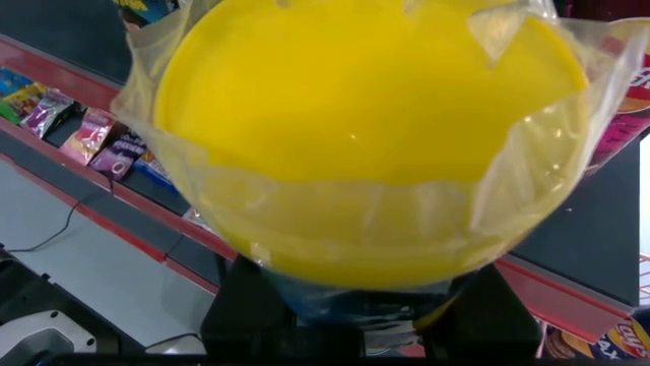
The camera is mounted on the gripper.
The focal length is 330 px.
Depth to the point at column 587, row 279, please. Roughly is fine.
Answer:
Roughly 251 millimeters.
Depth to the point at column 621, row 207, please. Roughly is fine.
Answer:
Roughly 286 millimeters.
Depth to the point at column 530, row 264, please. Roughly is fine.
Answer:
Roughly 259 millimeters.
Depth to the point at column 116, row 35, please. Roughly is fine.
Answer:
Roughly 456 millimeters.
Depth to the point at column 619, row 198, please. Roughly is fine.
Answer:
Roughly 291 millimeters.
Depth to the point at column 121, row 309, please. Roughly is fine.
Answer:
Roughly 1123 millimeters.
Could you estimate how far the point at column 84, row 254 is from the camera? Roughly is fine.
Answer:
Roughly 1222 millimeters.
Can you estimate how far the point at column 121, row 309 is from the point at column 530, row 264? Roughly is fine.
Answer:
Roughly 1257 millimeters.
